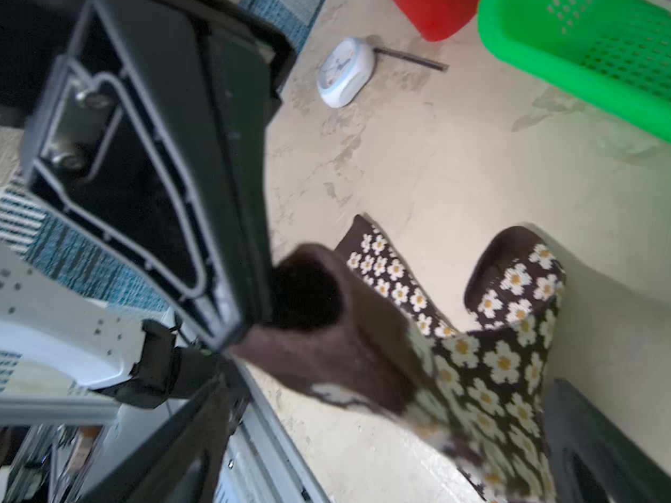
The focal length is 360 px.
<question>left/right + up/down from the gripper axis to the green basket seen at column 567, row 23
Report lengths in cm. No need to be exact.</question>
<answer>16 cm to the right, 8 cm up</answer>
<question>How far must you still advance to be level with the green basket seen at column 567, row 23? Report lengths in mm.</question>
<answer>289 mm</answer>
